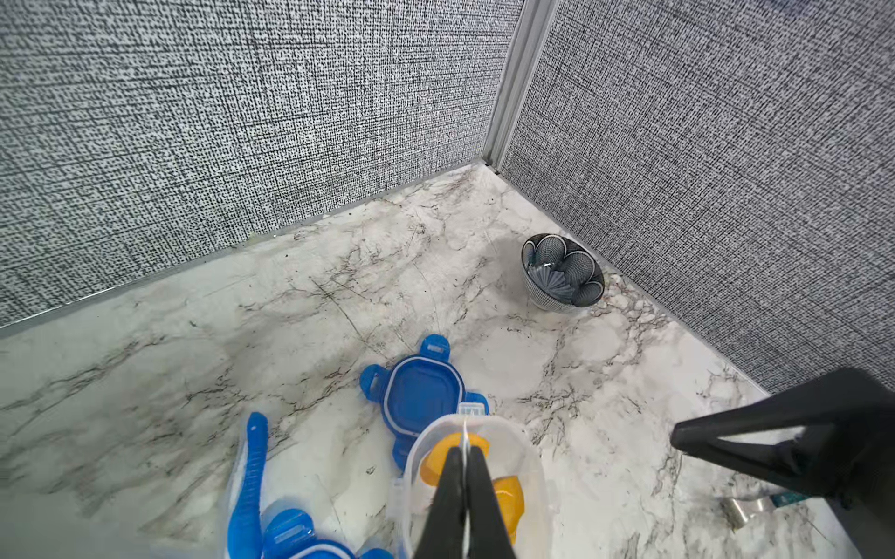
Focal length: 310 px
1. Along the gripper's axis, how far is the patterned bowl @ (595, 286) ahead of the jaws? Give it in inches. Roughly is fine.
12 inches.
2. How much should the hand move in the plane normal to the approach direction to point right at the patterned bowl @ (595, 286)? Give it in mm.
Right: 177 millimeters and down: 95 millimeters.
